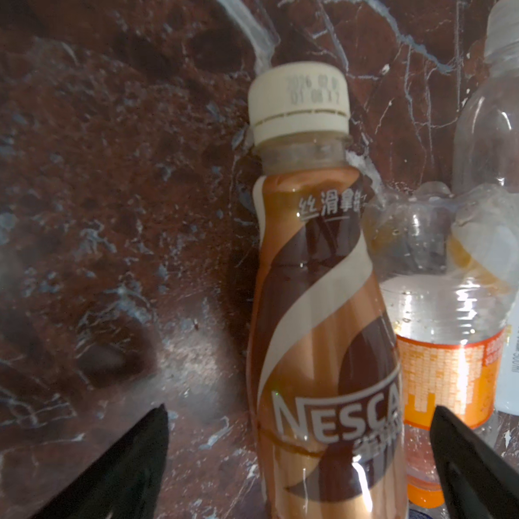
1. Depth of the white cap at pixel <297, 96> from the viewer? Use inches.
Depth: 3.2 inches.
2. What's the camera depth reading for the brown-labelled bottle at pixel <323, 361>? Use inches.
3.3 inches.
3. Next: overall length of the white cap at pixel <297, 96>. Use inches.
Looks like 1.2 inches.
